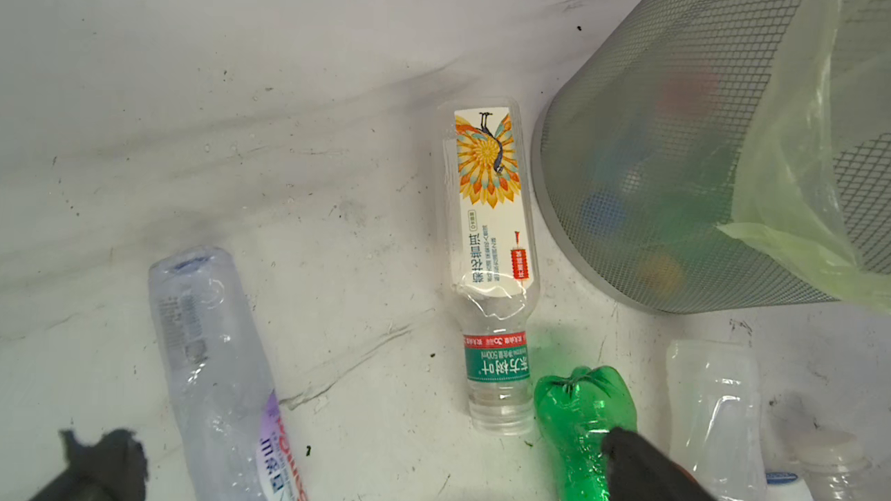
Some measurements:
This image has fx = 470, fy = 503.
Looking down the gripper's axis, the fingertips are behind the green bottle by 140 mm.
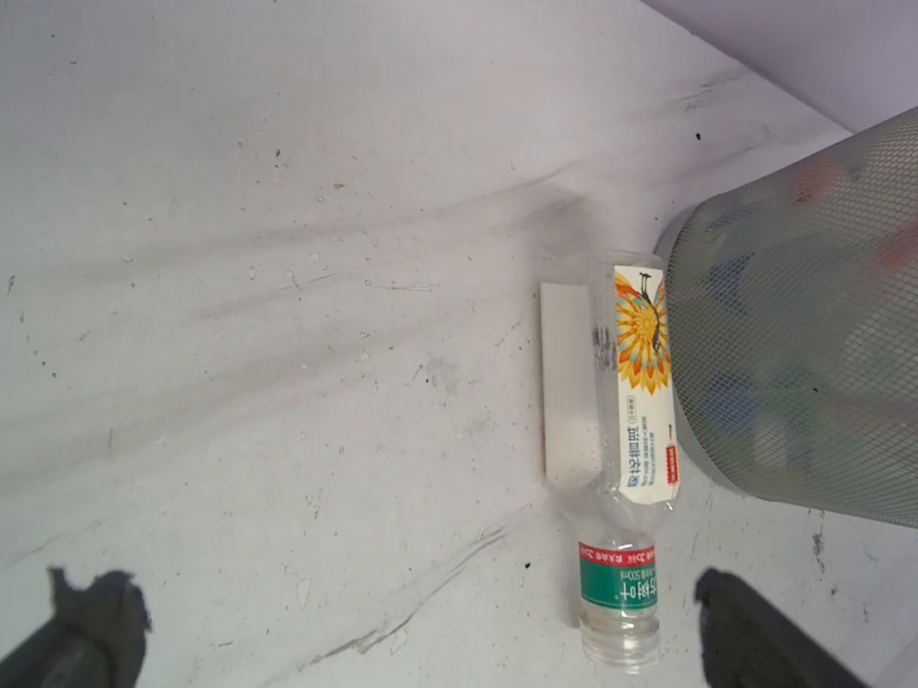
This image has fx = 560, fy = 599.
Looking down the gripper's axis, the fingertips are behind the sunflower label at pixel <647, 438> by 161 mm.
